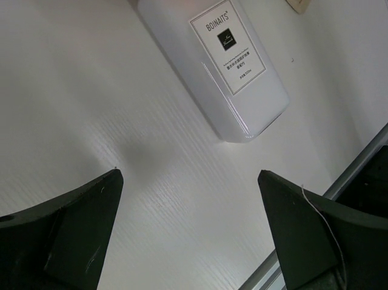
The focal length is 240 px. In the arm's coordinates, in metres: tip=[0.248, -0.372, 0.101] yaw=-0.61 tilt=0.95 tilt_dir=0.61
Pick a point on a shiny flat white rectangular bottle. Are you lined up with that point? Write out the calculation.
Shiny flat white rectangular bottle: at (212, 67)
Going straight down, the gripper lands at: (153, 166)
Error right in the image ≈ 0.040 m
Error up in the image ≈ 0.090 m
Image right, in the arm's axes = (cos(yaw), sin(yaw)) = (cos(-0.61), sin(-0.61)) = (0.820, -0.573)
Image up, in the arm's axes = (-sin(yaw), cos(yaw)) = (0.573, 0.820)
Move = error right × image right + error up × image up = 0.040 × (0.820, -0.573) + 0.090 × (0.573, 0.820) = (0.084, 0.051) m
New position = tip + move = (0.248, -0.372) + (0.084, 0.051) = (0.332, -0.321) m
Distance to move = √(0.084² + 0.051²) = 0.098 m
Lined up (within 0.02 m)? 0.098 ≥ 0.02, so no
